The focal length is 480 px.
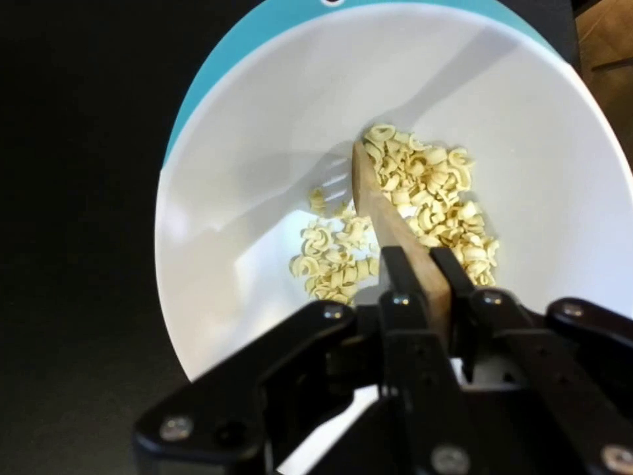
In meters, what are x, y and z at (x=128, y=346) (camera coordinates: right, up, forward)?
(-0.173, -0.101, 0.454)

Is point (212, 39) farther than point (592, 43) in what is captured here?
No

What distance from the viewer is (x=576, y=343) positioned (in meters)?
0.11

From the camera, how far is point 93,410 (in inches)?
18.16

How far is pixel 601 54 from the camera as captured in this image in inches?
46.24

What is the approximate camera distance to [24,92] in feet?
1.42

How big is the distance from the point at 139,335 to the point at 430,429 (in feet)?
1.39

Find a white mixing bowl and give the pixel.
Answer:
(568, 198)

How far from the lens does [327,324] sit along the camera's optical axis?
0.12m

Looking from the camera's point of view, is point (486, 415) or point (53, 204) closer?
point (486, 415)

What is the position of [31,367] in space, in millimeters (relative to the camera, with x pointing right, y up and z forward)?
(-264, -121, 459)

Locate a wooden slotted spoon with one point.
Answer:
(393,225)

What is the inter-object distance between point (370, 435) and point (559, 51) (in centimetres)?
43.3

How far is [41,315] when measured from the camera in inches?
17.83

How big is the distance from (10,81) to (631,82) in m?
1.31

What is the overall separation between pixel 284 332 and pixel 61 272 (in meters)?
0.40

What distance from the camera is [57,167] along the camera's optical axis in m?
0.44

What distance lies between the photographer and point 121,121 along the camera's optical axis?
433 mm

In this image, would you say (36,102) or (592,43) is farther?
(592,43)
